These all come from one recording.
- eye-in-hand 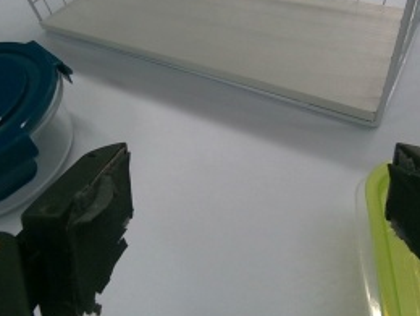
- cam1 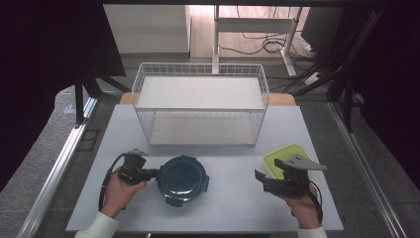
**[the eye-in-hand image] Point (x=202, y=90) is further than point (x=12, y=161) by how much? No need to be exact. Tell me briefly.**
Something like 4 inches.

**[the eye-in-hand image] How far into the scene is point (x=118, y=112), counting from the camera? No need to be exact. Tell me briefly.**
13 inches, roughly.

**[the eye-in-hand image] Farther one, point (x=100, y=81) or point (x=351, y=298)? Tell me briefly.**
Point (x=100, y=81), by depth.

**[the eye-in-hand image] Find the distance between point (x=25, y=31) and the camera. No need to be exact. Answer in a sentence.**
The camera is 17 inches from point (x=25, y=31).

